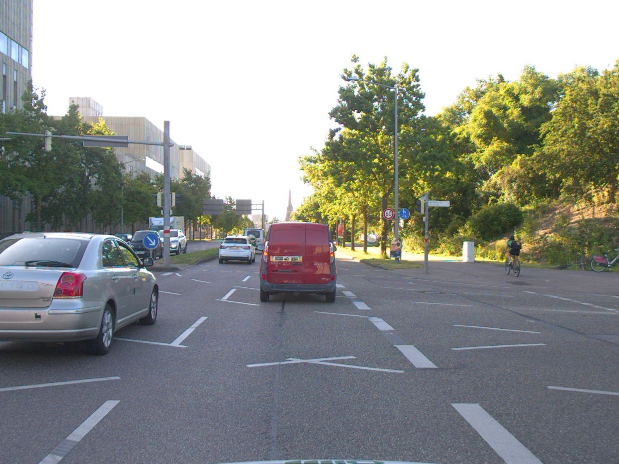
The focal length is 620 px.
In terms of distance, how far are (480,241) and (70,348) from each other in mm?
37730

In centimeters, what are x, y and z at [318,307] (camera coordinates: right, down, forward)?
(19, 151, 1314)

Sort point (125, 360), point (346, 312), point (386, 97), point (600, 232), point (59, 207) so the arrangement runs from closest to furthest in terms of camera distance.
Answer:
point (125, 360) → point (346, 312) → point (600, 232) → point (386, 97) → point (59, 207)

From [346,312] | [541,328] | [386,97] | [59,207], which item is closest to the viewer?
[541,328]

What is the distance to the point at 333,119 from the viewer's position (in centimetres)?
4042

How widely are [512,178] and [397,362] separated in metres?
41.3

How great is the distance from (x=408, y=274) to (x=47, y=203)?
44.7 m

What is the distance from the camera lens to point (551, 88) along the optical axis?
51.9 m

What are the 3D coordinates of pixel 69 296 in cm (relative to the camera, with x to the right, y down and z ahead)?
(-251, 64, 650)

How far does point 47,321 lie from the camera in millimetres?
6333

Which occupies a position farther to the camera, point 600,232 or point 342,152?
point 342,152

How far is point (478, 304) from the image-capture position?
46.5ft

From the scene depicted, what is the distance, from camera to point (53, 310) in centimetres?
633

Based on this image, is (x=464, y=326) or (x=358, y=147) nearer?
(x=464, y=326)

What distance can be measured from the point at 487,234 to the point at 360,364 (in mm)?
38645

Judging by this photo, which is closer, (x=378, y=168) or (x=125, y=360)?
(x=125, y=360)

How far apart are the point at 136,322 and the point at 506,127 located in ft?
155

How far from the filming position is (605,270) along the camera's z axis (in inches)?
1096

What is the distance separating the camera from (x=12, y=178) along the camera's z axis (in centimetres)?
4328

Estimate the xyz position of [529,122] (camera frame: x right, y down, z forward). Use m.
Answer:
(17.61, -8.37, 50.14)

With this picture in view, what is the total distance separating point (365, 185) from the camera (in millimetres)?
43665

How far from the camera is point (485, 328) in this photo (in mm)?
10302

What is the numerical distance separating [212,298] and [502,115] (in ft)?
137
